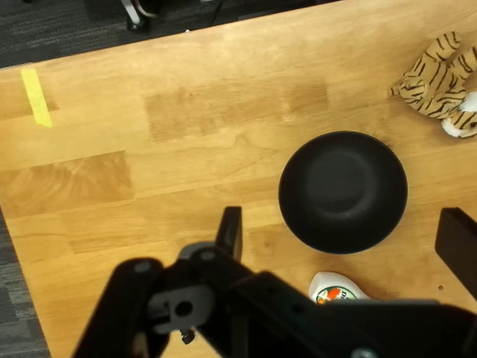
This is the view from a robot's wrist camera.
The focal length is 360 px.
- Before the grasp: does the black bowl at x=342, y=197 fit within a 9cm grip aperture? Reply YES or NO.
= NO
